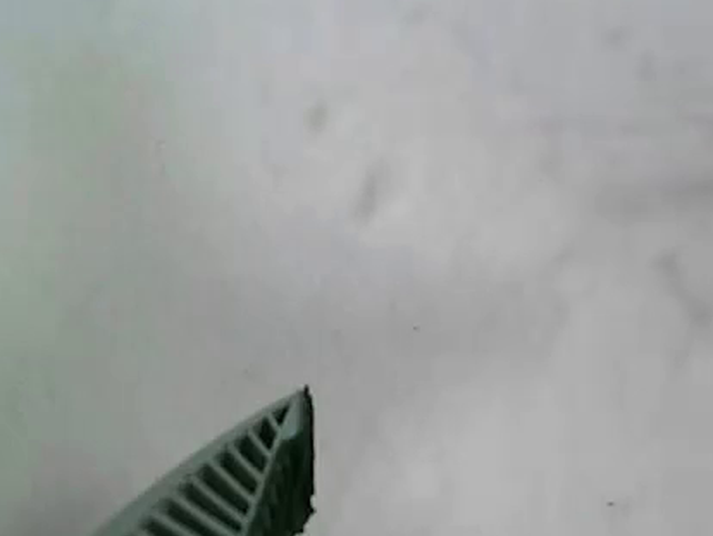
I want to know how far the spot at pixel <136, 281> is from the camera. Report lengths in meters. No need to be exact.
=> 0.19 m from the camera.
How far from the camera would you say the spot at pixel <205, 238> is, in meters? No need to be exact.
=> Roughly 0.19 m.
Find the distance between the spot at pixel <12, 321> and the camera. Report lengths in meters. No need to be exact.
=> It's 0.19 m away.
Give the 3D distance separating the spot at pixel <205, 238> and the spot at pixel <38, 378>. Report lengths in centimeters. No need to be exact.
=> Estimated: 5 cm.
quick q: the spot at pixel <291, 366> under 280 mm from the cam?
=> Yes
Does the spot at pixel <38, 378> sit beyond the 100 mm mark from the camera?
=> Yes
